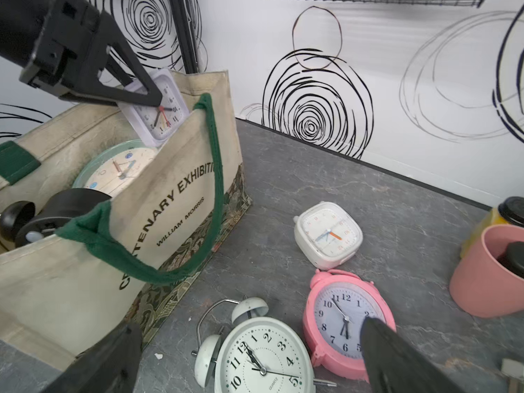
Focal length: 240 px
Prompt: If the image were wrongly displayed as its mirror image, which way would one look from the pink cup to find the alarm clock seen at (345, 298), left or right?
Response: right

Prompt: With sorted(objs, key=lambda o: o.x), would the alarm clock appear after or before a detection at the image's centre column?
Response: after

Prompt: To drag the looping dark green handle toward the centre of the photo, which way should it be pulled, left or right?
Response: right

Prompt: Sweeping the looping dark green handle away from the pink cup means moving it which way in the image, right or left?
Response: left

